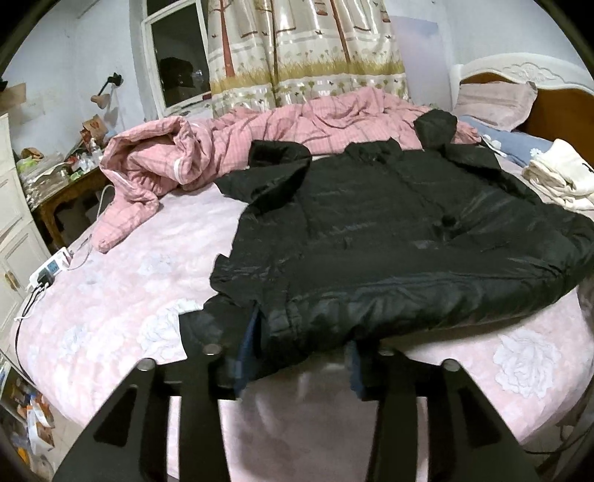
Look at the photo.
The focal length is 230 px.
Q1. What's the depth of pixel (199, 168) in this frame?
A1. 547 mm

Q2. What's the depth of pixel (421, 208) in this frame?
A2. 275 mm

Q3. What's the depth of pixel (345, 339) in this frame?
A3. 101 mm

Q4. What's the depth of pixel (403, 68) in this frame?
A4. 1002 mm

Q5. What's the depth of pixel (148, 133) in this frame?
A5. 458 mm

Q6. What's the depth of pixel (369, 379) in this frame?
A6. 68 mm

